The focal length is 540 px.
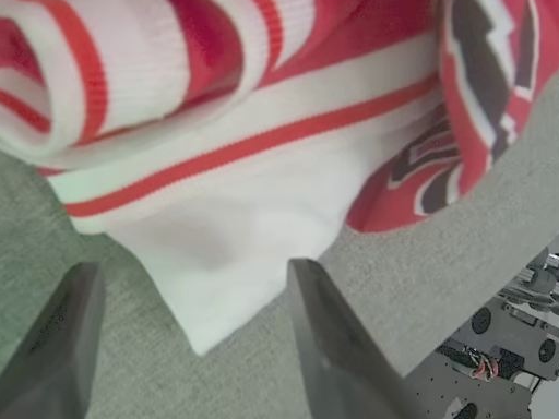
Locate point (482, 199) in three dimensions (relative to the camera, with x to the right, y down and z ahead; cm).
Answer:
(7.1, -0.4, 19.8)

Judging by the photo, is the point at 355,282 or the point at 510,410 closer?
the point at 355,282

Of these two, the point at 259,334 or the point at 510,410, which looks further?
the point at 510,410

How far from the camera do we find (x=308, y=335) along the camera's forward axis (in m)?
0.10

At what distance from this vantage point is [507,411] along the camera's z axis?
52.1 cm

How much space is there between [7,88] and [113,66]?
2.1 cm

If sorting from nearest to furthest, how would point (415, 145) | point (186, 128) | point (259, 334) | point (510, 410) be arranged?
point (186, 128) → point (415, 145) → point (259, 334) → point (510, 410)

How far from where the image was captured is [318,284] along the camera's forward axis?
10.2cm

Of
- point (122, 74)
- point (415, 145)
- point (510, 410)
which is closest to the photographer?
point (122, 74)

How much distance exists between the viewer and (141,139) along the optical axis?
0.323 ft

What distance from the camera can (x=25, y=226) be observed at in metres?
0.11

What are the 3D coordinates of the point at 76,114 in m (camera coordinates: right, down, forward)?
(-0.027, -0.013, 0.068)

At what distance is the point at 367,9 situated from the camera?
0.10 m

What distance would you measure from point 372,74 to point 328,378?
5.7 centimetres

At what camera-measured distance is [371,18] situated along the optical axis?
0.10 m

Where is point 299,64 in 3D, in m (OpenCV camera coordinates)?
(0.004, -0.027, 0.100)

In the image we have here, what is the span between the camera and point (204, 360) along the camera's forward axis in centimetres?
14.4

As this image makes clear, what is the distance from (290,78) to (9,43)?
49 millimetres

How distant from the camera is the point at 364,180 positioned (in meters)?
0.12

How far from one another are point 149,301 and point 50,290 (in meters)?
0.03

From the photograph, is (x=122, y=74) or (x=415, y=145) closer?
(x=122, y=74)

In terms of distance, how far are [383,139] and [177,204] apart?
0.04 meters
